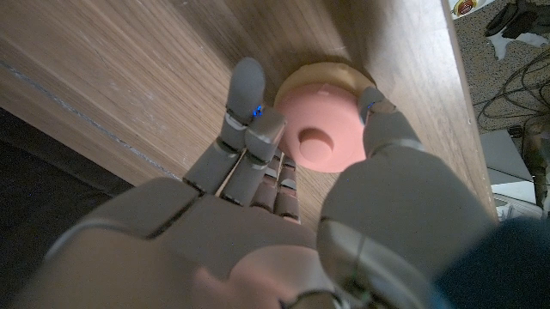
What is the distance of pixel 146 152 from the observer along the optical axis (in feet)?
1.197

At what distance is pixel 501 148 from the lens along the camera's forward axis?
3.145ft

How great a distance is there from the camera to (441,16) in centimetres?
10.7

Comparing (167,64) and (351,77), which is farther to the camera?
(167,64)

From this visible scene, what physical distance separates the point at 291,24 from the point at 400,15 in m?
0.066

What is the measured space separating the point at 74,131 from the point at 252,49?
47.5 centimetres

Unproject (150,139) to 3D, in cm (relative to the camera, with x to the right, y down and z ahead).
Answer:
(-21.4, -3.4, 32.2)

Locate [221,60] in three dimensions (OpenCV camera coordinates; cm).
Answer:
(-5.0, -8.3, 17.0)

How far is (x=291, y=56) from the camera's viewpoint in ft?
0.487

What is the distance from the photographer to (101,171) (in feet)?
1.734

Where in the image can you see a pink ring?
(322,136)

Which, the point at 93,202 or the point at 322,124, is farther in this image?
the point at 93,202

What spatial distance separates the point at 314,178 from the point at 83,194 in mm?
595

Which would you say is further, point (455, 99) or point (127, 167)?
point (127, 167)

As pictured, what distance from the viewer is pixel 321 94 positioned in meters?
0.122

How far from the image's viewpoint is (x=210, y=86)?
19.6 centimetres

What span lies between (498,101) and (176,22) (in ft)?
4.455

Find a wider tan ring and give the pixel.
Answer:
(331, 70)

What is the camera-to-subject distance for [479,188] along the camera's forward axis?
0.608 feet
